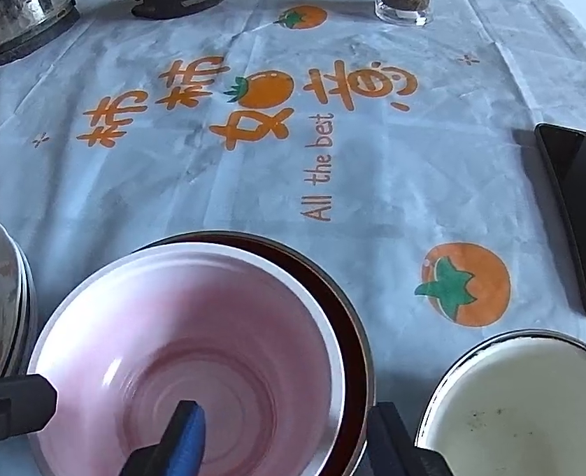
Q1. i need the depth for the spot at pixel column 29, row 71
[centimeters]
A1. 46.0 cm.

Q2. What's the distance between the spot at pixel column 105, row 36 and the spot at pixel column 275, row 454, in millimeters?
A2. 528 mm.

